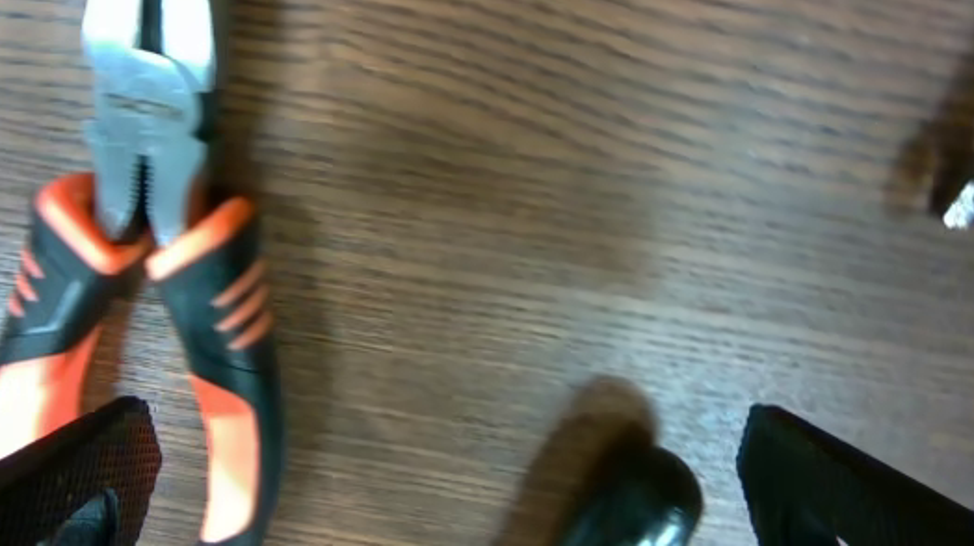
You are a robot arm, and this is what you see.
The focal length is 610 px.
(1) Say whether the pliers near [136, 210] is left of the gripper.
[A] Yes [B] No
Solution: [A] Yes
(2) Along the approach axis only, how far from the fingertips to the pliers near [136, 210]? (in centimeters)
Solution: 1.6 cm
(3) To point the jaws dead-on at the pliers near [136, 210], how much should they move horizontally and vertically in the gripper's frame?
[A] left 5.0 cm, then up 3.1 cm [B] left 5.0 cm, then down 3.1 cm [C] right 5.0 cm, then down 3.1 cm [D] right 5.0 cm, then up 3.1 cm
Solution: [A] left 5.0 cm, then up 3.1 cm
